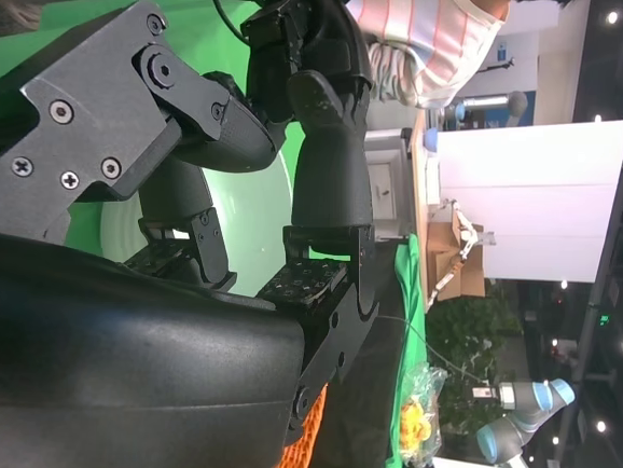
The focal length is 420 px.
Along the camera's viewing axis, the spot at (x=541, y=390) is 112 cm out.
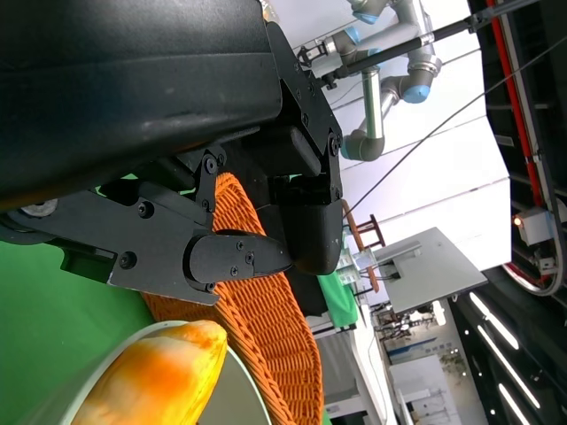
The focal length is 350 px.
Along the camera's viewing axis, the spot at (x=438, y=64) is 152 cm out.
